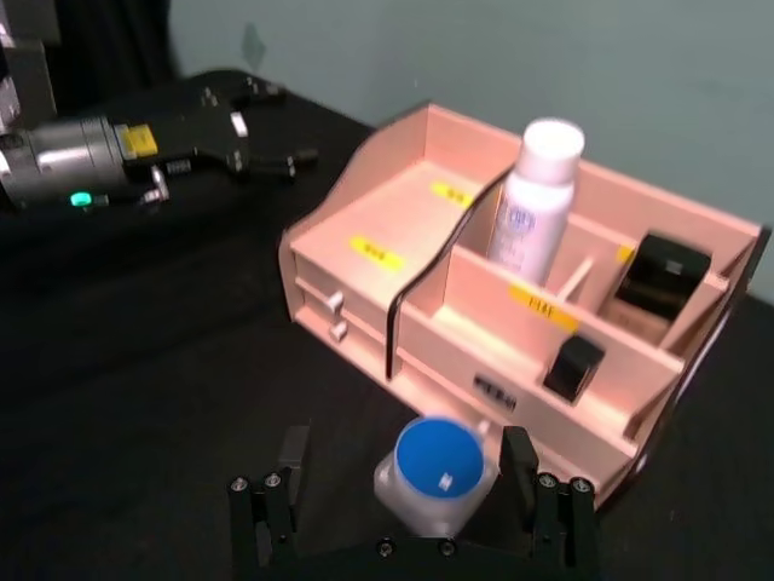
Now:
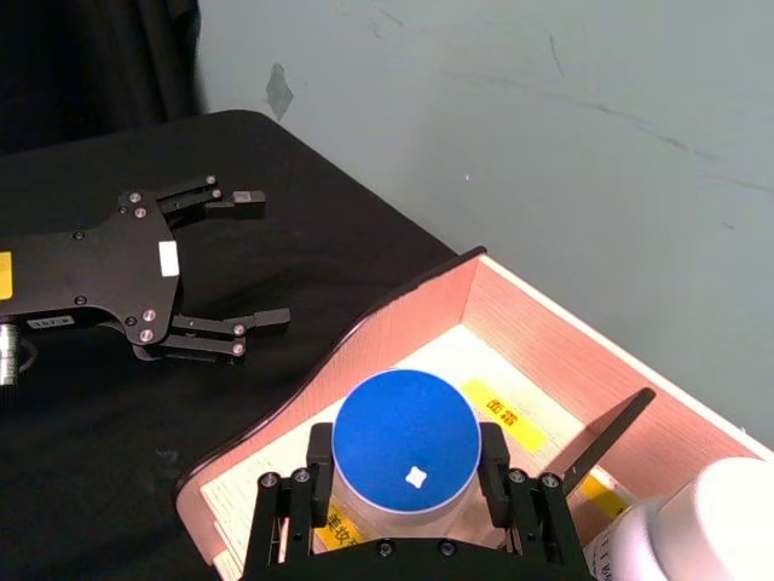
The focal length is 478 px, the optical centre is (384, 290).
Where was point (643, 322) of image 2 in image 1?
hidden
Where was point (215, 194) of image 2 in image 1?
[255, 90]
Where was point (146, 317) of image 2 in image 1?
[236, 156]
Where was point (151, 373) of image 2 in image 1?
[217, 239]
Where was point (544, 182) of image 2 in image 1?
[469, 73]
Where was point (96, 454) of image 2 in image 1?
[198, 283]
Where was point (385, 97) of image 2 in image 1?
[344, 33]
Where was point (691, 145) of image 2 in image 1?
[552, 25]
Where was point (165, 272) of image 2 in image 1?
[241, 134]
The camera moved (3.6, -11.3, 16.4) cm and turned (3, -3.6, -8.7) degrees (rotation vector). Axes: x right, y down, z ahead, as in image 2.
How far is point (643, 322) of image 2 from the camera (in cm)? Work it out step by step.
Match in image 1: hidden, so can't triangulate
Estimated depth: about 36.7 cm
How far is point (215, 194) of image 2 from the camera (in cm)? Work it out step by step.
Match in image 1: (255, 90)
Lens distortion: small
Corrected for the turn = (255, 90) rotated by (-3, 3.6, 8.7) degrees = (318, 107)
Shift in x = 318 - 215 = 103 px
Pixels from centre = 318 - 384 = -66 px
Depth = (focal length * move right - pixels from centre * move ahead) / shift = (478 * 3.6 - (-66) * 16.4) / 103 = (1720.8 - (-1082.4)) / 103 = 2803.2 / 103 = 27.2 cm
